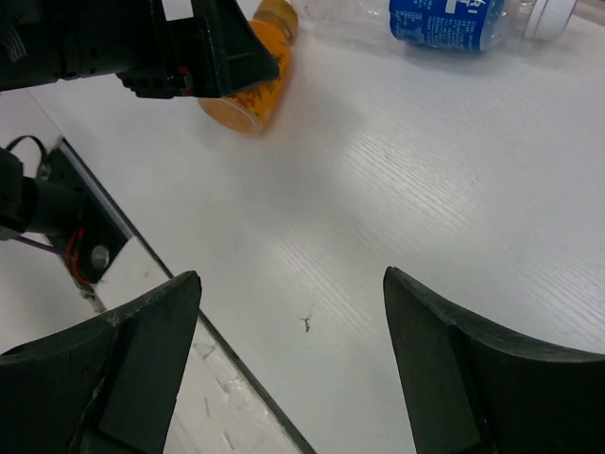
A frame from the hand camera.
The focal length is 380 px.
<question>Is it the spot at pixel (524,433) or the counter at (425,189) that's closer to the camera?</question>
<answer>the spot at pixel (524,433)</answer>
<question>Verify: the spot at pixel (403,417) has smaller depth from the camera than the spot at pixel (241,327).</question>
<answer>yes</answer>
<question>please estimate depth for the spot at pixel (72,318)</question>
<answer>457 millimeters</answer>
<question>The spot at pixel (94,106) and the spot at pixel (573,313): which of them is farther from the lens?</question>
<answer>the spot at pixel (94,106)</answer>
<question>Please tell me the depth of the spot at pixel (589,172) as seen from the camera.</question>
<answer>248 millimeters</answer>
